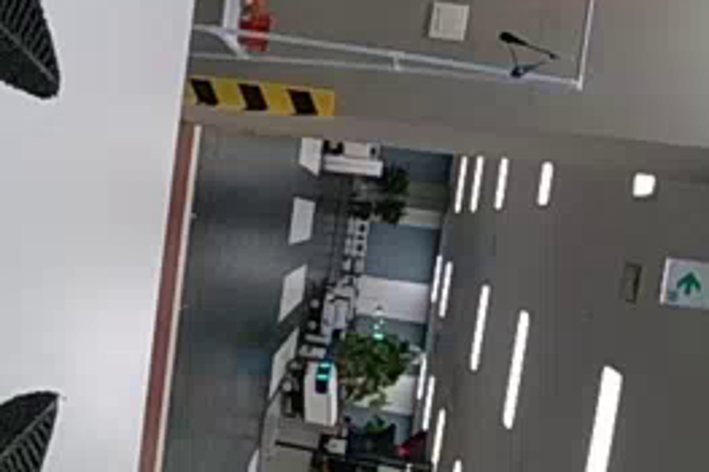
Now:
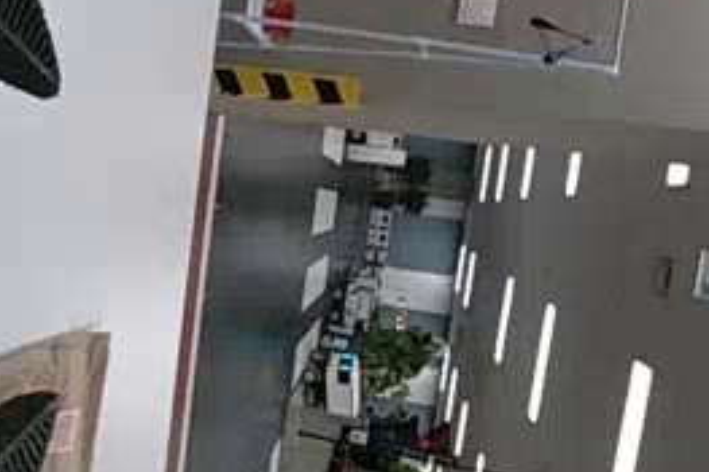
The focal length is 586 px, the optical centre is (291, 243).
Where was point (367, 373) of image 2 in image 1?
[345, 382]
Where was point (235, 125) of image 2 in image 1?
[211, 135]
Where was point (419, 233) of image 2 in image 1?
[395, 242]
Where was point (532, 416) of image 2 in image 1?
[507, 423]
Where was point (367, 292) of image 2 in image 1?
[345, 302]
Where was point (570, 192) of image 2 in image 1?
[542, 202]
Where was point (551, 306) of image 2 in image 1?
[524, 313]
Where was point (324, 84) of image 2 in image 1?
[299, 96]
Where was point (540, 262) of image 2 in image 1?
[514, 271]
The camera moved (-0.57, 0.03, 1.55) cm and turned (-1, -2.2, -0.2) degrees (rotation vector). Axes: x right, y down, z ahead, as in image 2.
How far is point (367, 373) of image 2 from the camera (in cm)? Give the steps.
Match in image 1: (345, 382)
Lens distortion: small
Without the rotation = (345, 382) rotated by (1, 2.2, 0.2) degrees = (367, 372)
Parallax in y = 372 - 373 = -1 px, too small to triangulate
Depth ≈ 906.8 cm
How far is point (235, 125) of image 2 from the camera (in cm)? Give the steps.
Match in image 1: (211, 135)
Lens distortion: small
Without the rotation = (211, 135) rotated by (1, 2.2, 0.2) degrees = (234, 125)
Parallax in x = 234 - 235 = -1 px, too small to triangulate
Depth ≈ 343.8 cm
